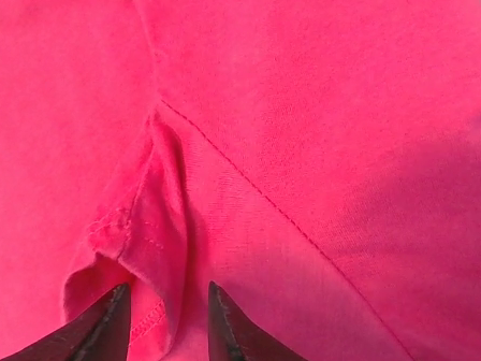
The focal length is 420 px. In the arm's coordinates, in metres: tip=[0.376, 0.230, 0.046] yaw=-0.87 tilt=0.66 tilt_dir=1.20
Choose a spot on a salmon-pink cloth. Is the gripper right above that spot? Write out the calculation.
Salmon-pink cloth: at (301, 147)
Where the gripper would land: (173, 289)
Error right in the picture ≈ 0.039 m
Error up in the picture ≈ 0.051 m
Picture right, in the arm's axes = (cos(yaw), sin(yaw)) = (cos(-0.87), sin(-0.87)) = (0.645, -0.764)
Picture up, in the arm's axes = (-sin(yaw), cos(yaw)) = (0.764, 0.645)
Move = error right × picture right + error up × picture up = 0.039 × (0.645, -0.764) + 0.051 × (0.764, 0.645) = (0.064, 0.003) m
Target = tip + move = (0.376, 0.230) + (0.064, 0.003) = (0.440, 0.233) m
Length of the move = √(0.064² + 0.003²) = 0.064 m
Lined up (within 0.02 m)? 0.064 ≥ 0.02, so no
